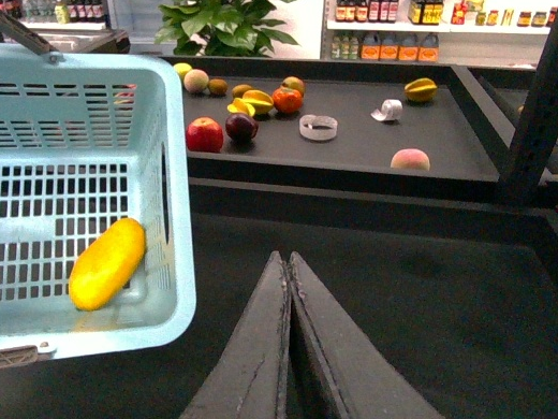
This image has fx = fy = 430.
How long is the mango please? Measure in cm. 11.7
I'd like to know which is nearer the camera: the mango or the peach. mango
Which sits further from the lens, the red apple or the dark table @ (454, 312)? red apple
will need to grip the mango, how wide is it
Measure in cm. 6.6
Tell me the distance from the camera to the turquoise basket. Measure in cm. 59.0
